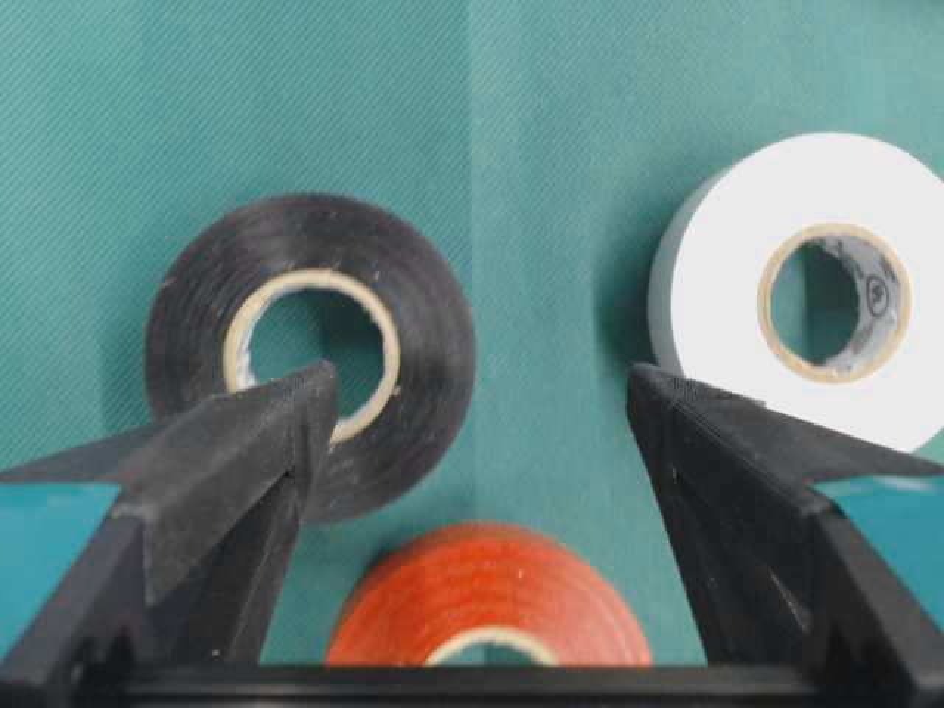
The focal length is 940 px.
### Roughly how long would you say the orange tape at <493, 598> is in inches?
The estimate for the length of the orange tape at <493, 598> is 2.3 inches.

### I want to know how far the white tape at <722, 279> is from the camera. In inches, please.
The picture puts the white tape at <722, 279> at a depth of 8.2 inches.

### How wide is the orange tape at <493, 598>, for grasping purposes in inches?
The estimated width of the orange tape at <493, 598> is 1.1 inches.

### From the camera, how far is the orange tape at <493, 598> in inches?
The distance between the camera and the orange tape at <493, 598> comes out to 7.9 inches.

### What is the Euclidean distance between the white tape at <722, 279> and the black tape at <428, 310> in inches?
In the real scene, the white tape at <722, 279> and the black tape at <428, 310> are separated by 2.6 inches, point to point.

